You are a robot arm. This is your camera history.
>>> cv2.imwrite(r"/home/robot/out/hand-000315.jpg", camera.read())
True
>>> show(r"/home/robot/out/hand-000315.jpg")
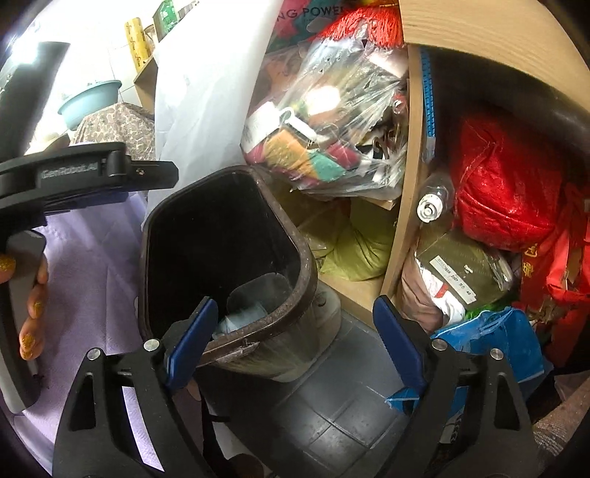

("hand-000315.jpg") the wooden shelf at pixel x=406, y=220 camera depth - 32 centimetres.
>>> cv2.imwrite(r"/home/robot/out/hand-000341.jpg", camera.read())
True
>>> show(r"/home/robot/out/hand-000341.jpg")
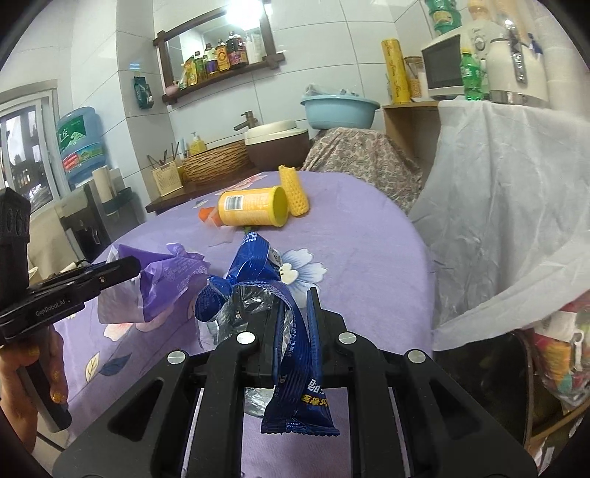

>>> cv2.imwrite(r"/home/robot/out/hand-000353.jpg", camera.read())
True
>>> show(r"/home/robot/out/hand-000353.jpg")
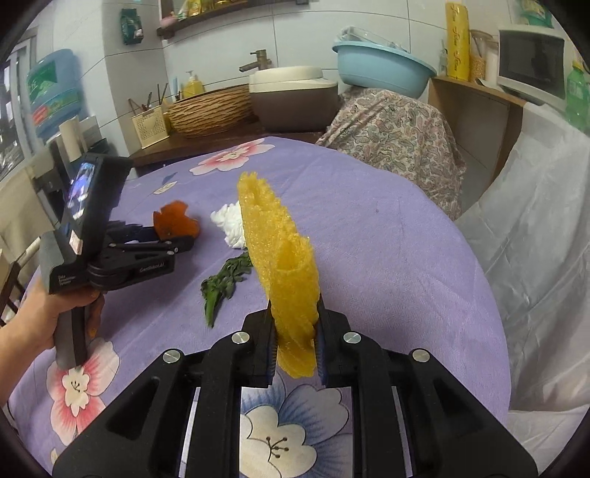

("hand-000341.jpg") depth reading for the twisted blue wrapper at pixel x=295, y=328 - 10 centimetres.
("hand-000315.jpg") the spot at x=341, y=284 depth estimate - 62 centimetres.
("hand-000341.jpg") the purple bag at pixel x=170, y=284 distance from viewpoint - 19 centimetres.
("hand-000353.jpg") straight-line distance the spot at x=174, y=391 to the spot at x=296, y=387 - 11 centimetres.
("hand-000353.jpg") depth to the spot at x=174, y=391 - 5 centimetres.
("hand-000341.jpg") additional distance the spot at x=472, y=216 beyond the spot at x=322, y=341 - 37 centimetres.
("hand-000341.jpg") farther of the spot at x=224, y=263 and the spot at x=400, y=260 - The spot at x=224, y=263.
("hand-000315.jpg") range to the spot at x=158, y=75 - 46 centimetres.
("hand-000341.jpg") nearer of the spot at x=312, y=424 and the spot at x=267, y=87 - The spot at x=312, y=424.
